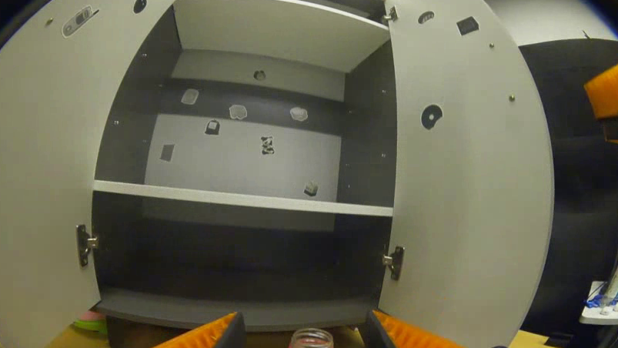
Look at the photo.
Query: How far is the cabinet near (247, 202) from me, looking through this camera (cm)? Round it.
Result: 30 cm.
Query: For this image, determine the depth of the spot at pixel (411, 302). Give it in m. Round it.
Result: Maybe 0.30 m.
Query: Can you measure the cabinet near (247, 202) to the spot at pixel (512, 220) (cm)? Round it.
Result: Approximately 31 cm.
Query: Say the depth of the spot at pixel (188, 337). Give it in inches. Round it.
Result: Its depth is about 3 in.
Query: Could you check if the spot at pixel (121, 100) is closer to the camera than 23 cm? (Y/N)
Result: N
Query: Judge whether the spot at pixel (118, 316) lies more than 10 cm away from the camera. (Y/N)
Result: Y
